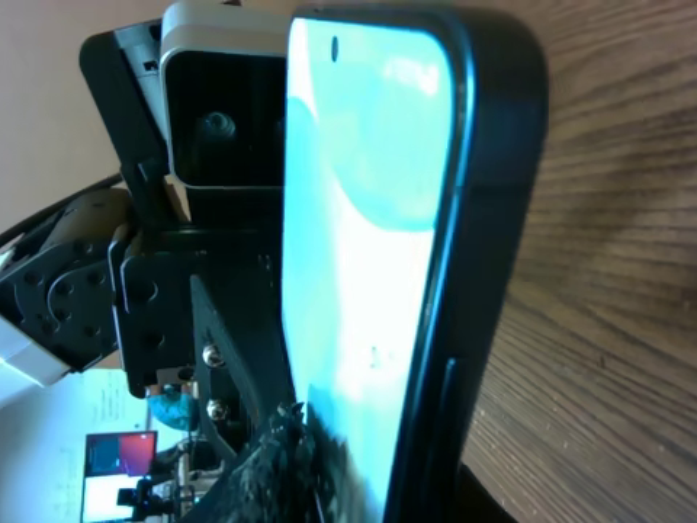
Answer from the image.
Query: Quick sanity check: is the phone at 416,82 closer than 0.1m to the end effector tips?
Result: yep
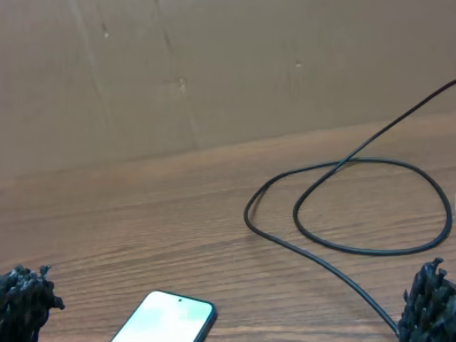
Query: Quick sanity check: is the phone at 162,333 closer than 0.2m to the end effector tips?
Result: nope
